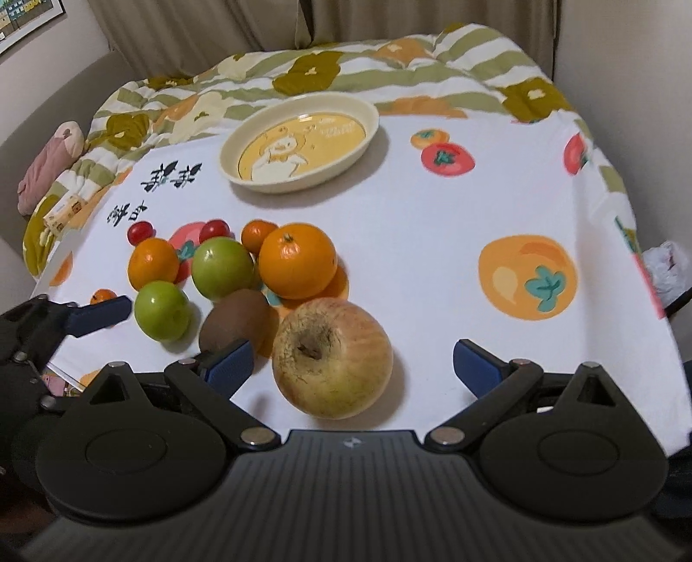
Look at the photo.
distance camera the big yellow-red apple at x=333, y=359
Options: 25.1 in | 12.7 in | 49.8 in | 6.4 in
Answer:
6.4 in
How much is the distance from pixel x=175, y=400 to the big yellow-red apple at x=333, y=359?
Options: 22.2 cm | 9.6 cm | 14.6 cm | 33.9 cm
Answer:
9.6 cm
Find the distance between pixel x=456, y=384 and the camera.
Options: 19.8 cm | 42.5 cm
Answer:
19.8 cm
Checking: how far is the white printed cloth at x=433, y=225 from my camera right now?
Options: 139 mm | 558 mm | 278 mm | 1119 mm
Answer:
278 mm
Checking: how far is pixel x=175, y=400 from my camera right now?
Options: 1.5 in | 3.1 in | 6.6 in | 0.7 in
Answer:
3.1 in
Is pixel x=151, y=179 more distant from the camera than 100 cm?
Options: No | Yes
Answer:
No
